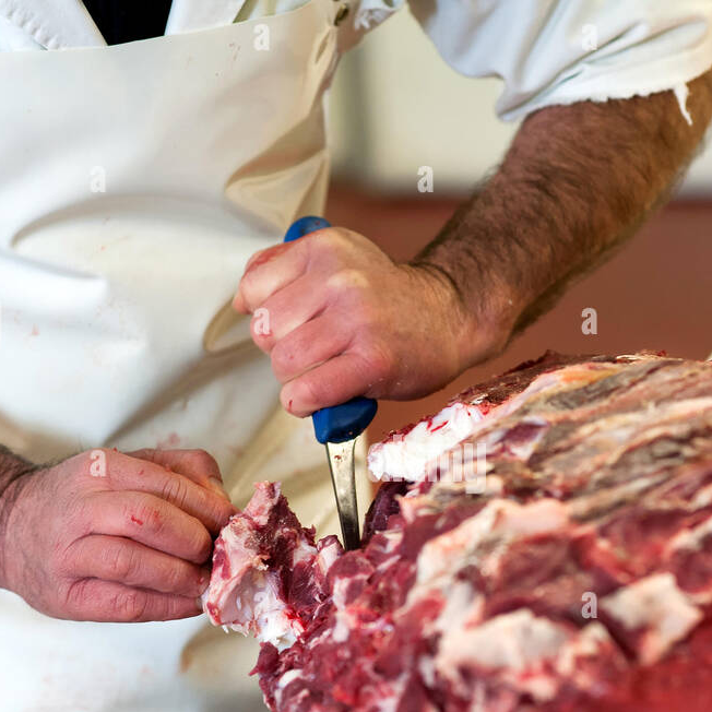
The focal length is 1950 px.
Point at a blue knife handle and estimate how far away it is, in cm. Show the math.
Pixel: (346, 411)
Edge pixels: (304, 217), (346, 439)
Size in pixels = √((346 - 304)² + (439 - 217)²) = 226 px
Real size ≈ 12.1 cm
Depth = focal length · real size / size in pixels = 1950 · 12.1 / 226 = 104.4 cm
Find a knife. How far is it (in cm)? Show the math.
Pixel: (337, 428)
Edge pixels: (309, 214), (355, 547)
Size in pixels = √((355 - 309)² + (547 - 214)²) = 336 px
Real size ≈ 17.9 cm
Depth = focal length · real size / size in pixels = 1950 · 17.9 / 336 = 103.9 cm
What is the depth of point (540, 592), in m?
0.83
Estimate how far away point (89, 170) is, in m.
1.14
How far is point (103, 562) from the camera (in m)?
1.03
